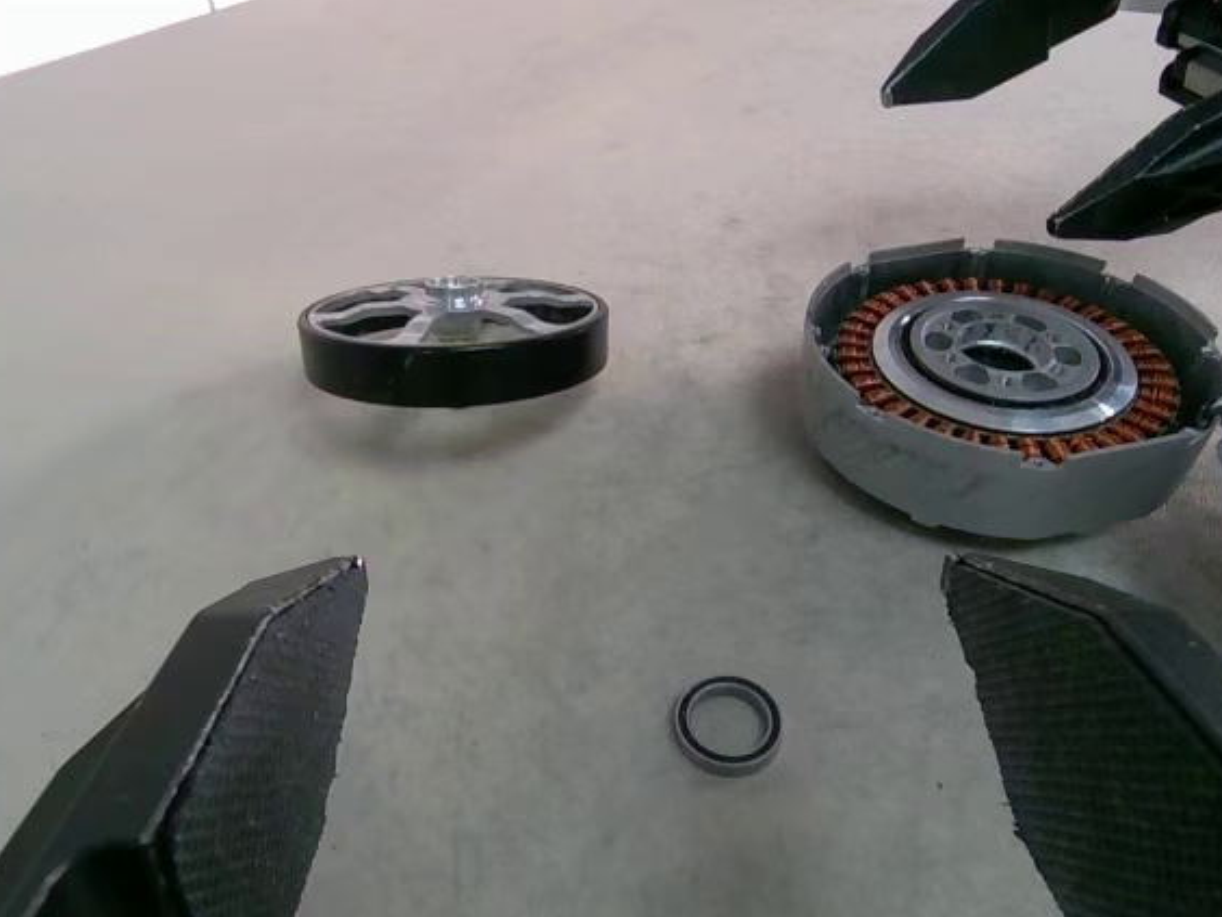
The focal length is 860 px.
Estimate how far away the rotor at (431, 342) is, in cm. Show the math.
Real size: about 7.7 cm
Endpoints: (300, 342), (607, 342)
Apparent size = 607 - 300 = 307 px
Distance from the camera = focal length * real size / apparent size = 860 * 7.7 / 307 = 21.6 cm
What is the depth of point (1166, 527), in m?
0.188
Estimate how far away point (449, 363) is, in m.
0.195
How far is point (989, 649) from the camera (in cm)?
9.1
